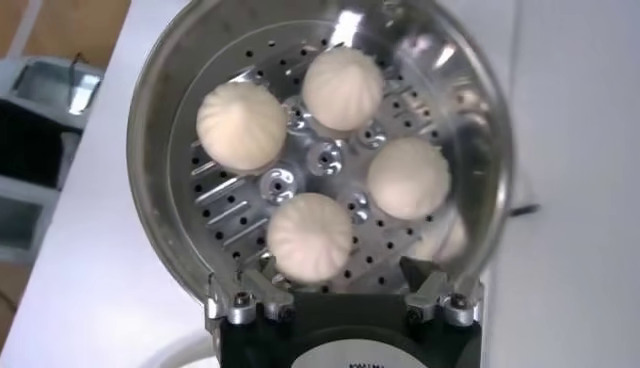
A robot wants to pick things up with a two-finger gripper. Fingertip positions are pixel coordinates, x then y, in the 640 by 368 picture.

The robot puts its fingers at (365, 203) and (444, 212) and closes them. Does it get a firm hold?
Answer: No

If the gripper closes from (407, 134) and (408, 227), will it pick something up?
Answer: Yes

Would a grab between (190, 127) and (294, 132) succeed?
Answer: Yes

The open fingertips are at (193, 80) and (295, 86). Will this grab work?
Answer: No

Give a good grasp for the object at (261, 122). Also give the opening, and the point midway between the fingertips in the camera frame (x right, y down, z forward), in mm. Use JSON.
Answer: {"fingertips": [[190, 137], [294, 122]], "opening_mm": 90, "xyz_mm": [-70, -51, 289]}

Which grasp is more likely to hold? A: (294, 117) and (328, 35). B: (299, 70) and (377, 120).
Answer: B

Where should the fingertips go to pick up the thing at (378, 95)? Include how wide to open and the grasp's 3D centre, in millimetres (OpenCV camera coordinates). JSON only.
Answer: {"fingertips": [[299, 68], [383, 115]], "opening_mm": 90, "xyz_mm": [17, -89, 310]}

